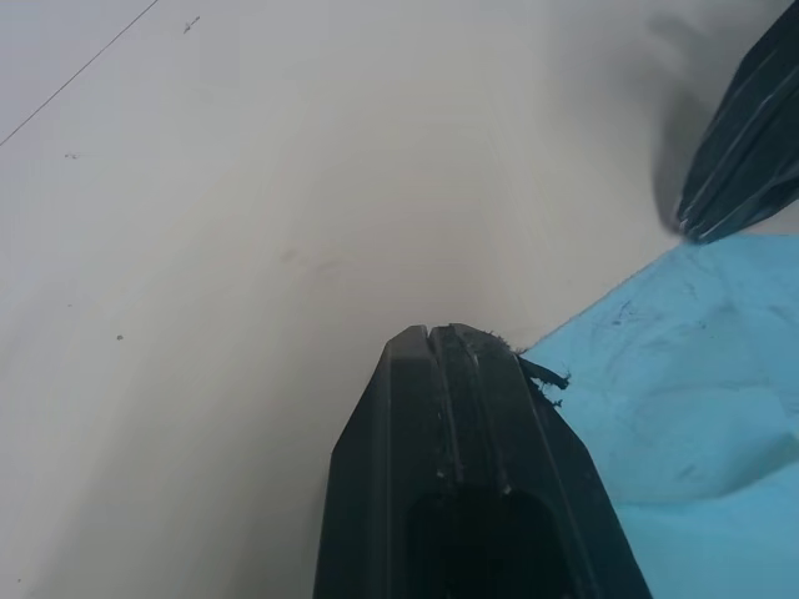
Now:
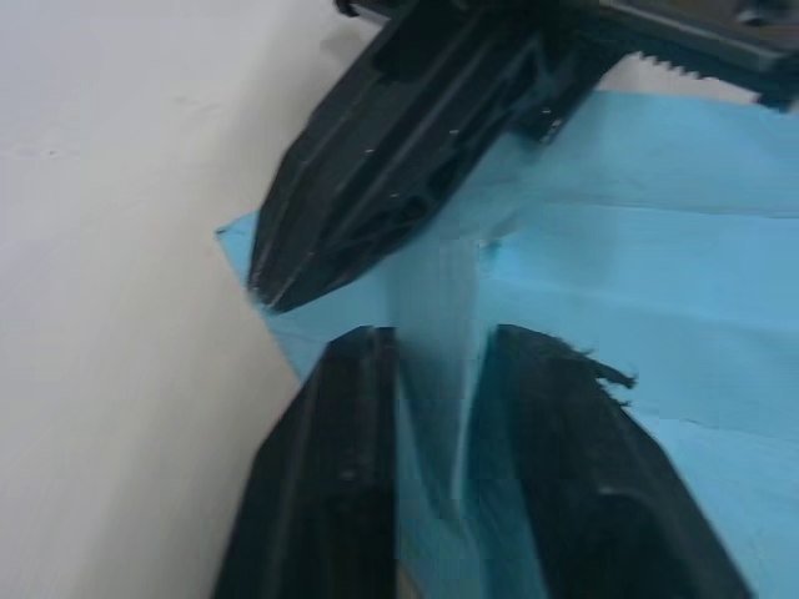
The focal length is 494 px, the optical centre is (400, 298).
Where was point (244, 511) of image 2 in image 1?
on the gripper
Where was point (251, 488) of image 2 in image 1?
on the gripper
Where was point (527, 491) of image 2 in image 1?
on the gripper
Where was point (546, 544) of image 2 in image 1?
on the gripper
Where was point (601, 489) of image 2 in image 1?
on the gripper
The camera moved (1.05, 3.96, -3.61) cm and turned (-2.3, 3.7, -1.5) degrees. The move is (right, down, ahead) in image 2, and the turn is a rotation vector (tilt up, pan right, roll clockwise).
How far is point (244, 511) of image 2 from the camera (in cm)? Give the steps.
In image 1: it moves with the camera, so can't triangulate
Depth ~ 6.0 cm
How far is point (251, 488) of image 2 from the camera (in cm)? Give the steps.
In image 1: it moves with the camera, so can't triangulate
Depth ~ 6.1 cm
